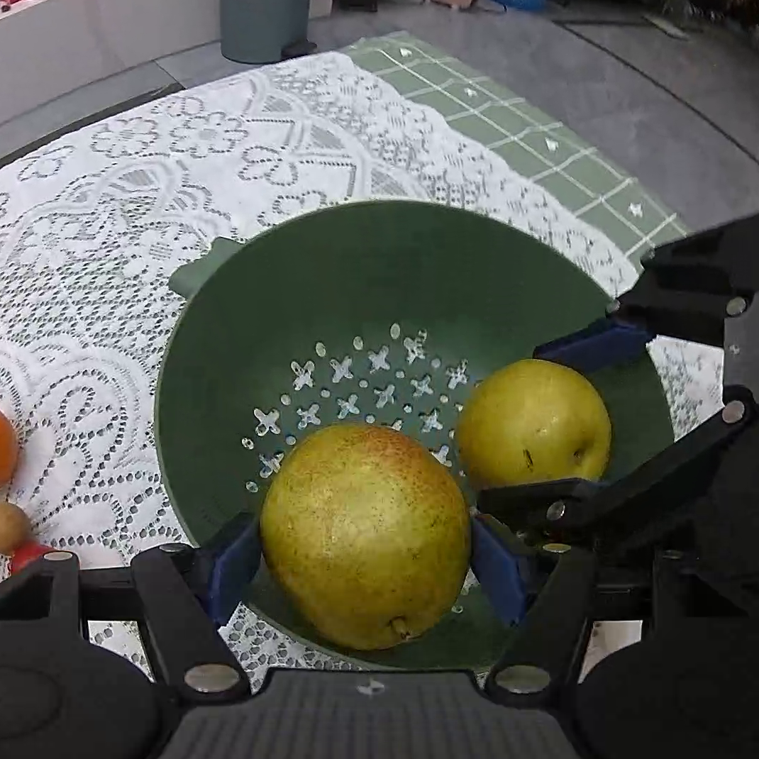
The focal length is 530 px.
estimated width of the fruit at (364, 521): 6.0 centimeters
depth of the green colander at (376, 310): 27.2 centimeters
